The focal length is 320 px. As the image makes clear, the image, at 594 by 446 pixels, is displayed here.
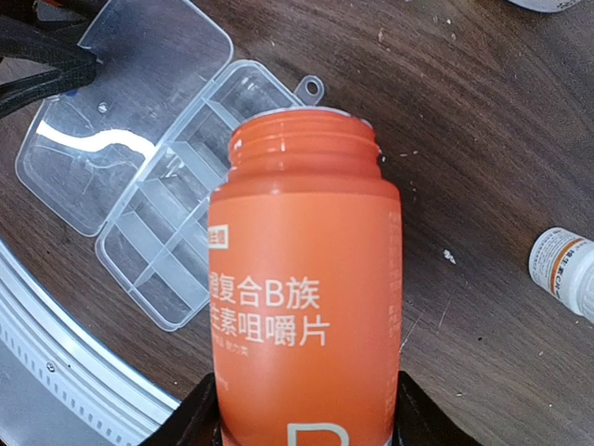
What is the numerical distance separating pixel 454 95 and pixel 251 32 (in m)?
0.098

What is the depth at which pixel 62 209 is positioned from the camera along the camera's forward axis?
0.538 feet

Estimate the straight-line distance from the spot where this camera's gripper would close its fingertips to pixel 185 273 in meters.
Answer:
0.096

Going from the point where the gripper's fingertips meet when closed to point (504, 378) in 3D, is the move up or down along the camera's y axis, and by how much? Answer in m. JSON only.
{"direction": "down", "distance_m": 0.043}

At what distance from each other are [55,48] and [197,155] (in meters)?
0.085

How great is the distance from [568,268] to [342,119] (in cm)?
11.8

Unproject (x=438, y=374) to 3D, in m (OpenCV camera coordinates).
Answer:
(0.079, 0.089, 0.155)

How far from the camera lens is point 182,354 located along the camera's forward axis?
0.571ft

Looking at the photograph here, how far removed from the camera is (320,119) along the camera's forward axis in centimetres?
6.9

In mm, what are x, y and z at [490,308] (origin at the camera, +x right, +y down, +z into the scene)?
(101, 47, 143)

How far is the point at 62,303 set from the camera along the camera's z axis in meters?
0.183

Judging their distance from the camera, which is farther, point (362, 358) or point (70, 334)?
point (70, 334)

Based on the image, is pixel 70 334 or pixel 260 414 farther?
pixel 70 334

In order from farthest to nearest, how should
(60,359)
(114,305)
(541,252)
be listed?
(60,359), (114,305), (541,252)

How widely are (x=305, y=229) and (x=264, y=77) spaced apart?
9.8 centimetres

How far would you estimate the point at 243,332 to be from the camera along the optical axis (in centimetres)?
6.3

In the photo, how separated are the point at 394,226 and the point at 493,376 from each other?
6.18 inches

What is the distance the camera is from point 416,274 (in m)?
0.144

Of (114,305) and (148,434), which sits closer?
(114,305)

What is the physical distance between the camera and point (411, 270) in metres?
0.144

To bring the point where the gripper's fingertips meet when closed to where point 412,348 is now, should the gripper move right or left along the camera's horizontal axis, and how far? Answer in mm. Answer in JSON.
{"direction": "right", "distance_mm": 58}

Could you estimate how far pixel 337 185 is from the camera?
0.204 feet

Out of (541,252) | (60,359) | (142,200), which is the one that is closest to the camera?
(541,252)

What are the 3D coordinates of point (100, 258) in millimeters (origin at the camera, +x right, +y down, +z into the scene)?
(-124, 23, 167)

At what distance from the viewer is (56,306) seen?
0.185 metres

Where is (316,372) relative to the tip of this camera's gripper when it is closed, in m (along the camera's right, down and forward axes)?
(0.001, -0.024, -0.034)

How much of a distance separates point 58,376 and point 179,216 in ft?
0.728
